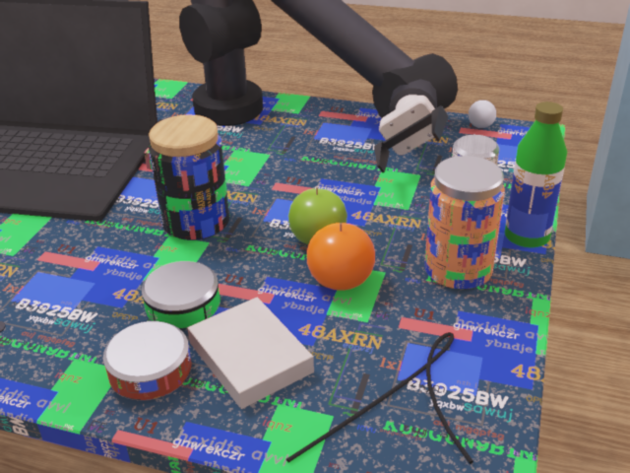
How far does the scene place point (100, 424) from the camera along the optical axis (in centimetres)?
73.4

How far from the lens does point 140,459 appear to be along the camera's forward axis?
0.722 metres

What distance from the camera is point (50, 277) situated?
918 mm

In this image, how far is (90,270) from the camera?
0.927m

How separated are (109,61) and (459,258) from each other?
2.027 feet

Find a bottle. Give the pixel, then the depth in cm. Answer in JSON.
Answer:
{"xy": [536, 179], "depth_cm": 88.6}

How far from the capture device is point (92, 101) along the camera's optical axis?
116.7cm

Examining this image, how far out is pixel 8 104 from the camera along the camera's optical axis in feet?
3.923

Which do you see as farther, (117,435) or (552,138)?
(552,138)

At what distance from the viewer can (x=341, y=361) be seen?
2.607ft

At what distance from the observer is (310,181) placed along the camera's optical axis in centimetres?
107.9

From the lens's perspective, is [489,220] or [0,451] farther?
[0,451]

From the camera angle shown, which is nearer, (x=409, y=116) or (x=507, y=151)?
(x=409, y=116)

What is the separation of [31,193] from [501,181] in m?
0.636

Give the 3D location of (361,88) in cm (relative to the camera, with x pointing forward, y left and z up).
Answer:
(305.5, -18.8, 59.5)

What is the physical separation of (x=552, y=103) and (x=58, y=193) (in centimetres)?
65.6

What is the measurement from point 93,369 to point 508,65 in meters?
2.758

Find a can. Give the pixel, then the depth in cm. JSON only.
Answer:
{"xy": [148, 361], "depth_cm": 75.2}

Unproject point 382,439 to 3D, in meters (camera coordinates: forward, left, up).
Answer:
(0.712, -0.063, -0.189)
